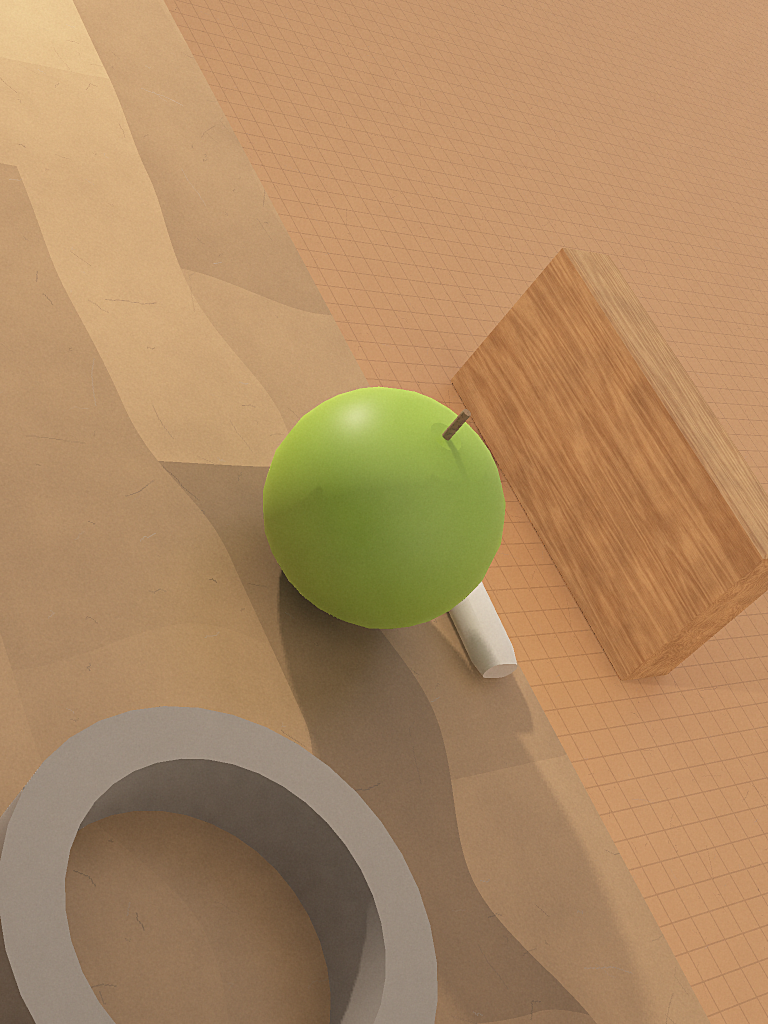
Question: Tell me the distance from the viewpoint to pixel column 501, row 768.
(A) 0.09m (B) 0.43m (C) 0.20m
Answer: B

Question: How far is pixel column 584, row 631 from me, looking through this camera?
(A) 1.98m (B) 0.90m
Answer: A

Question: How far back from the lens is pixel column 218, row 714?
(A) 0.35m (B) 0.19m
Answer: A

